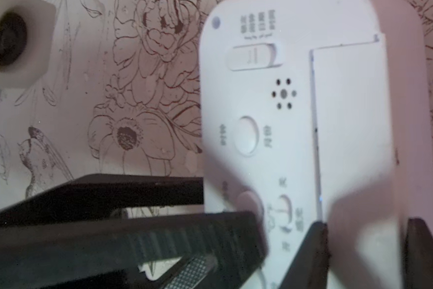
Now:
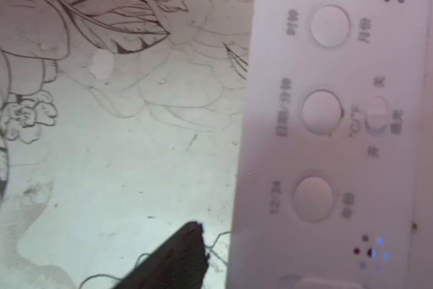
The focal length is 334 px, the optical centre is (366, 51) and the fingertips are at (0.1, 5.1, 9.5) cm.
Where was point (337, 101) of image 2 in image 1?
[257, 200]
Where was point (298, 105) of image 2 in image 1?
[233, 203]
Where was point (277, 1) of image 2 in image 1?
[212, 119]
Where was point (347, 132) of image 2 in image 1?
[267, 228]
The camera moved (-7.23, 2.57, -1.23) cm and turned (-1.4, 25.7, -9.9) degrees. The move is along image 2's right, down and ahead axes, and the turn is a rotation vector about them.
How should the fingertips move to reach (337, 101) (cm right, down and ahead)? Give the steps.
In image 1: (257, 200)
Lens distortion: small
Without the rotation = (257, 200) rotated by (1.4, -25.7, 9.9) degrees = (13, 195)
Parallax in x = 13 - 337 = -324 px
Pixels from centre = 13 - 366 = -353 px
Depth = (focal length · move right - pixels from centre · move ahead) / parallax = (334 · (-7.23) - (-353) · (-1.23)) / (-324) = (-2414.82 - 434.19) / (-324) = -2849.01 / (-324) = 8.8 cm
Right of the camera = (x - centre x) · depth / focal length = (337 - 366) · 8.8 / 334 = -0.8 cm
Down from the camera = (y - centre y) · depth / focal length = (101 - 51) · 8.8 / 334 = 1.3 cm
From the fingertips = (right, down, depth) - fingertips = (-0.8, 1.3, 8.8) - (0.1, 5.1, 9.5) = (-0.9, -3.8, -0.7) cm
Would the fingertips close on that exact spot? no
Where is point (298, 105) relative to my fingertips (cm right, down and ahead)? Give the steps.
In image 1: (233, 203)
Lens distortion: small
Without the rotation = (233, 203) rotated by (1.4, -25.7, 9.9) degrees = (-32, 200)
Parallax in x = -32 - 298 = -330 px
Pixels from centre = -32 - 366 = -398 px
Depth = (focal length · move right - pixels from centre · move ahead) / parallax = (334 · (-7.23) - (-398) · (-1.23)) / (-330) = (-2414.82 - 489.54) / (-330) = -2904.36 / (-330) = 8.8 cm
Right of the camera = (x - centre x) · depth / focal length = (298 - 366) · 8.8 / 334 = -1.8 cm
Down from the camera = (y - centre y) · depth / focal length = (105 - 51) · 8.8 / 334 = 1.4 cm
From the fingertips = (right, down, depth) - fingertips = (-1.8, 1.4, 8.8) - (0.1, 5.1, 9.5) = (-1.9, -3.7, -0.7) cm
Would the fingertips close on that exact spot? no
